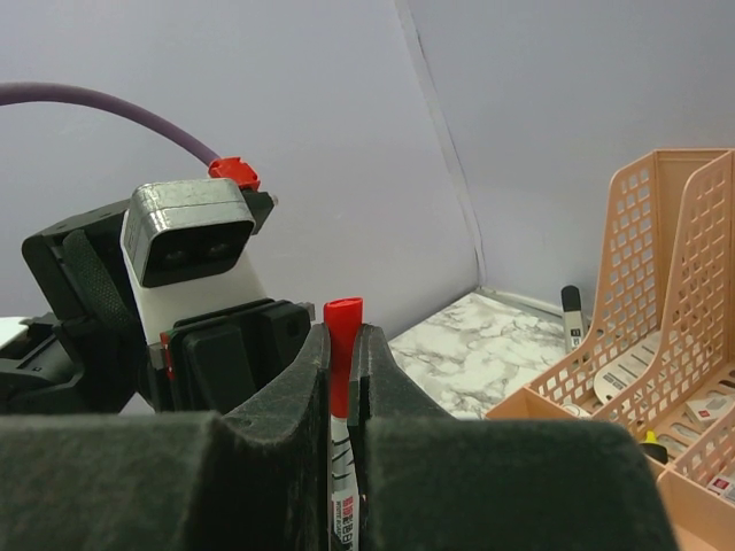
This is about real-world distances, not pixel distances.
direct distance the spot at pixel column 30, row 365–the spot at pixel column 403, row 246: 66 centimetres.
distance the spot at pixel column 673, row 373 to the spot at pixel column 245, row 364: 50 centimetres.
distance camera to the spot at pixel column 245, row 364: 19 centimetres.
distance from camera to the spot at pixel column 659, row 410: 50 centimetres.
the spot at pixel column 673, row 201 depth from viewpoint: 53 centimetres.
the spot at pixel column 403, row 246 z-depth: 86 centimetres.
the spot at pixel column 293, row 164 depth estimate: 73 centimetres.
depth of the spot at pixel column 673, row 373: 50 centimetres.
